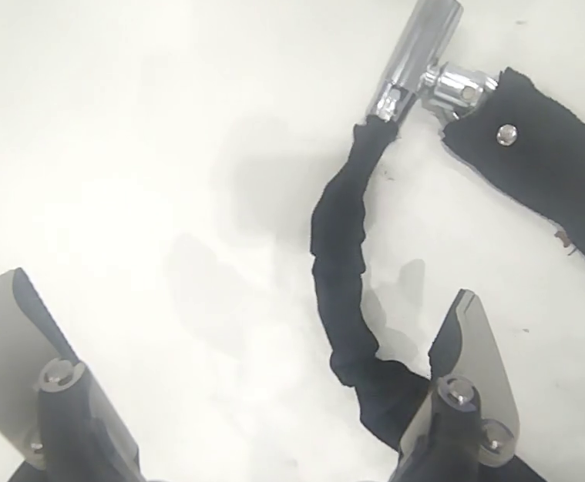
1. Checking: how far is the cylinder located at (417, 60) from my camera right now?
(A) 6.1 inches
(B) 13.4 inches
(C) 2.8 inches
A
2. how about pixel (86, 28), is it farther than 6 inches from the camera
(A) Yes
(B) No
A
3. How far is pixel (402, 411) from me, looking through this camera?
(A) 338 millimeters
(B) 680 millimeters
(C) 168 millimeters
C
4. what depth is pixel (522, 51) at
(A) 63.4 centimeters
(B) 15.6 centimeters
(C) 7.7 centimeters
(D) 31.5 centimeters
B
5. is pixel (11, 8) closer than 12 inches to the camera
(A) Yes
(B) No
A
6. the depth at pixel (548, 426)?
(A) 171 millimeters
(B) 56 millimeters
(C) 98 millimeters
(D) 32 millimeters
A
